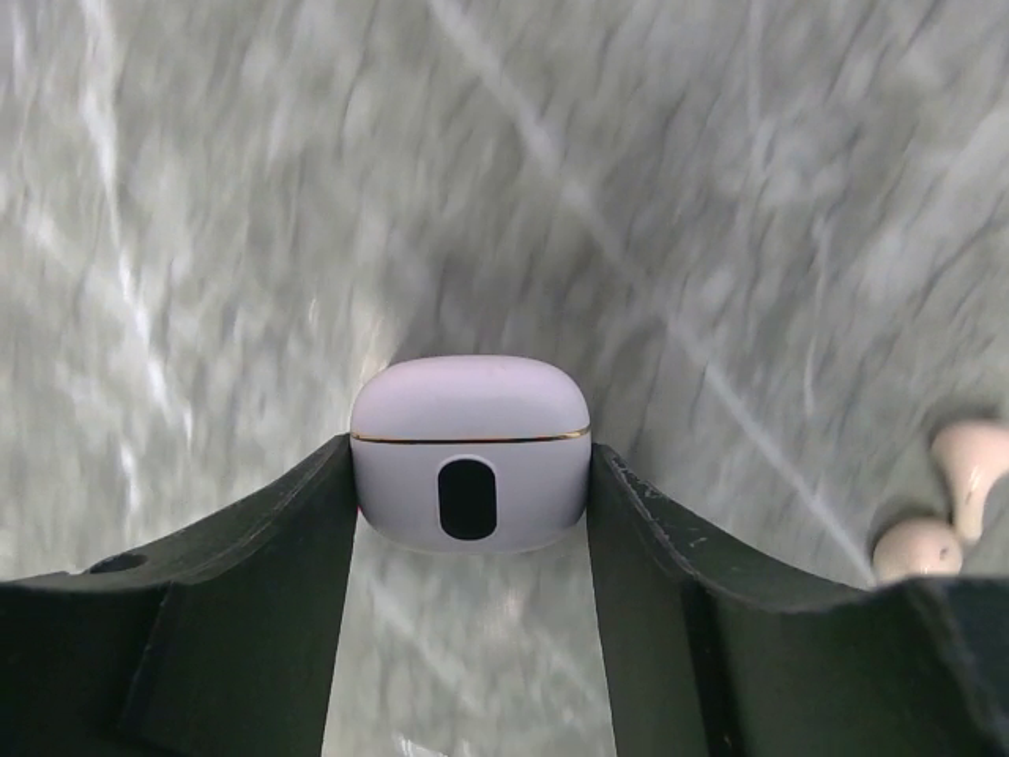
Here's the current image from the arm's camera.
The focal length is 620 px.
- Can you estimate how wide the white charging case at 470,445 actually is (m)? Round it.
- 0.05 m
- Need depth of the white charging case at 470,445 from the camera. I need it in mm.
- 127 mm
